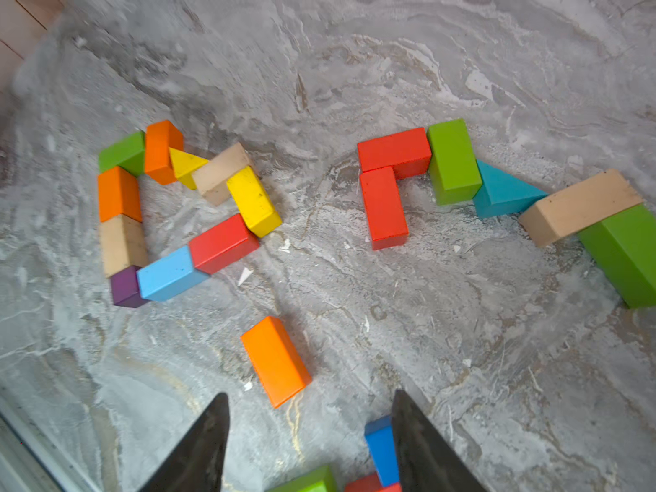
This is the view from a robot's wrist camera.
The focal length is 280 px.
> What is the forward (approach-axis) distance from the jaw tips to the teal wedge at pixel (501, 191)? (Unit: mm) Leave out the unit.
154
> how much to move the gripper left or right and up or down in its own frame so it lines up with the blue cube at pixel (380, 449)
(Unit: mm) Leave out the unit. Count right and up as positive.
45, -113
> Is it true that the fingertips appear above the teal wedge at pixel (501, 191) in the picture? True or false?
False.
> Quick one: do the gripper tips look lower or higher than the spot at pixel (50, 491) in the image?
Higher.
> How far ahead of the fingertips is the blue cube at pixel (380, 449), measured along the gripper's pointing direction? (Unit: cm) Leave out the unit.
5.2
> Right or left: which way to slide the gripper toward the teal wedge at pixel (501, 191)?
right
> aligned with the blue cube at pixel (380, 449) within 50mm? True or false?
False.
